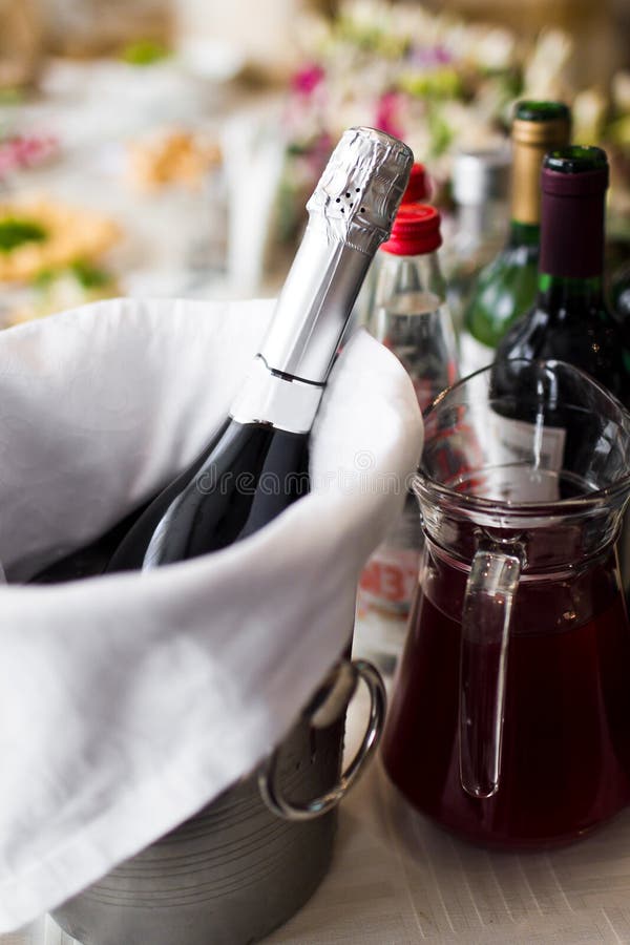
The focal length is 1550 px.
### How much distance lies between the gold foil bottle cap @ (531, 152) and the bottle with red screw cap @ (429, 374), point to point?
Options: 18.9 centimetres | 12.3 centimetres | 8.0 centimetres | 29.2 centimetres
12.3 centimetres

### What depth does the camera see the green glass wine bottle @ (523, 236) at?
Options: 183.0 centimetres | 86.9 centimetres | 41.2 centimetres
86.9 centimetres

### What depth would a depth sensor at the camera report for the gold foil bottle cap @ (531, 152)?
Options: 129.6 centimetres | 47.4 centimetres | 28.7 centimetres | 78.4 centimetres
78.4 centimetres

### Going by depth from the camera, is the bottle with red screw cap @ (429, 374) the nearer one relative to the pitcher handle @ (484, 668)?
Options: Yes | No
No

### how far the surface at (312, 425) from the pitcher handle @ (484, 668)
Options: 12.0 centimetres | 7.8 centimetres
12.0 centimetres

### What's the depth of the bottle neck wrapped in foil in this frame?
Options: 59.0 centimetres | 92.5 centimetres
59.0 centimetres

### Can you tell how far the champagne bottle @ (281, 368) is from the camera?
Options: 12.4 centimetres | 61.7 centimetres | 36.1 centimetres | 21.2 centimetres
61.7 centimetres

